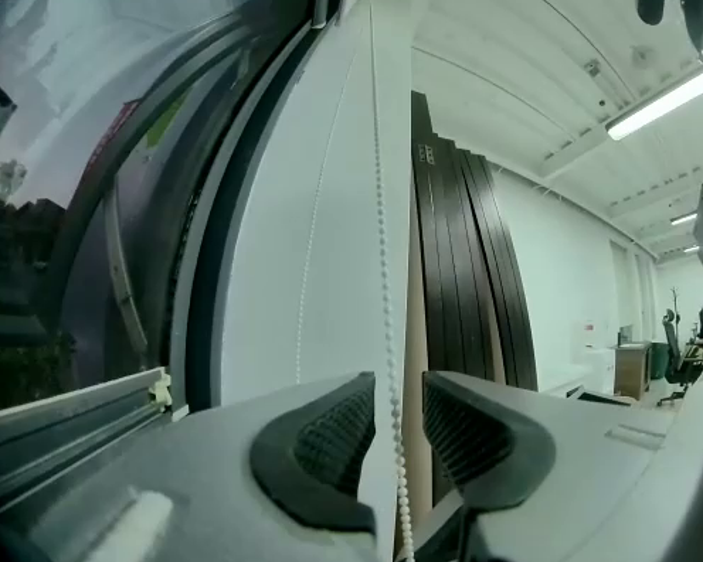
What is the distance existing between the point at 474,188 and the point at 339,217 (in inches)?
19.26

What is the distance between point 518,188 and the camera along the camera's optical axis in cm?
172.8

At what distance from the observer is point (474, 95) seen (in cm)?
115.9

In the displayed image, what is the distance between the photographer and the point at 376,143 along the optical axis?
1.082 feet

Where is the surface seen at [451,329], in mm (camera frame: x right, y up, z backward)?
(176, -89, -350)

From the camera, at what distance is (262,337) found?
0.266 m

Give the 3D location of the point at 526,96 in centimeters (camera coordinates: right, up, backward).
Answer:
(129.9, 147.3, -98.1)

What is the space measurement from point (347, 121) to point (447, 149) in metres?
0.398

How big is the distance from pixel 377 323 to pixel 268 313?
142 millimetres

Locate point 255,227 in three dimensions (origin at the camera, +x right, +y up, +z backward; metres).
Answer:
(-0.133, 0.072, -0.286)

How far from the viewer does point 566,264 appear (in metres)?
1.645

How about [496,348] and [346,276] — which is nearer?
[346,276]

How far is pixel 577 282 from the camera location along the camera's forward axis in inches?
63.85

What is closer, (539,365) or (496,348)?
(496,348)

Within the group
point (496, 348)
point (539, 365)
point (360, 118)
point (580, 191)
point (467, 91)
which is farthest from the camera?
point (580, 191)

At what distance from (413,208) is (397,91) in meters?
0.279

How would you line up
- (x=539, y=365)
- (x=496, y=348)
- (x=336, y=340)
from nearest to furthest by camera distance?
(x=336, y=340), (x=496, y=348), (x=539, y=365)

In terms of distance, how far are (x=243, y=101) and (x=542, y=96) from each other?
2.107 m

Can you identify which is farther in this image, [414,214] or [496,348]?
[496,348]

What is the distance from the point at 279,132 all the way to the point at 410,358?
43.9 centimetres

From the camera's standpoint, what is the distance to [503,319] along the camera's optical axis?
18.82 inches

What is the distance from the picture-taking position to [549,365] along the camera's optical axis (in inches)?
55.61

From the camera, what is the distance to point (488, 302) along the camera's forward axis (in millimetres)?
486
